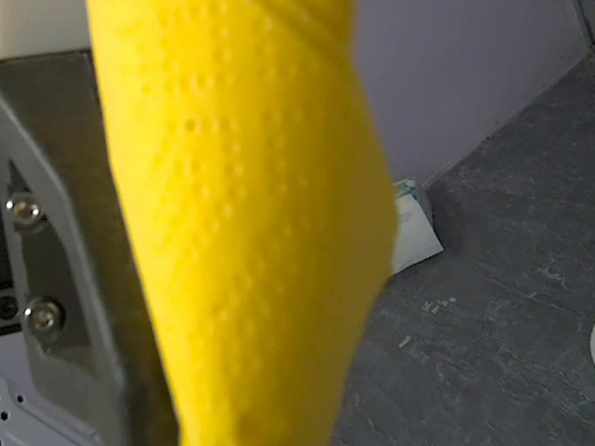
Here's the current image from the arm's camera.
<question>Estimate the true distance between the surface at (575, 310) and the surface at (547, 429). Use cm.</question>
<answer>11.9 cm</answer>
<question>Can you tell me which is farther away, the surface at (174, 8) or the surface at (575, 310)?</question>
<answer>the surface at (575, 310)</answer>
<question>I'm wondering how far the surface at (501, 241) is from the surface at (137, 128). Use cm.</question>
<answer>71.2 cm</answer>
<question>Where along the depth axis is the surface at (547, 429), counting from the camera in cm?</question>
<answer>56.8 cm</answer>
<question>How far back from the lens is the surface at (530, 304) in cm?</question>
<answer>65.4 cm</answer>
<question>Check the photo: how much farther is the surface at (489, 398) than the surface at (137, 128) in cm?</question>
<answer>55.9 cm</answer>
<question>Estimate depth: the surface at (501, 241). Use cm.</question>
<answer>72.2 cm</answer>
